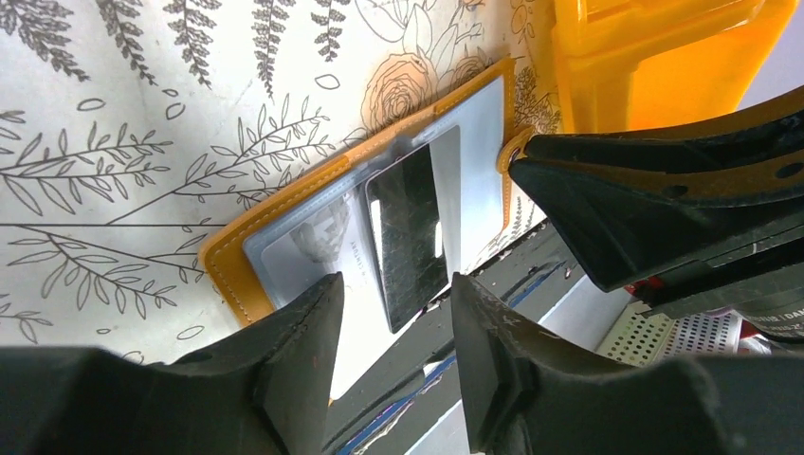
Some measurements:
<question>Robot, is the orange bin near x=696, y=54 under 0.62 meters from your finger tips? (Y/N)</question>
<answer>Y.</answer>
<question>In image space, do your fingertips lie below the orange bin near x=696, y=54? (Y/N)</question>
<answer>Y.</answer>
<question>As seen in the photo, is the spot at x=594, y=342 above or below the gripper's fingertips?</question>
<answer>Below.</answer>
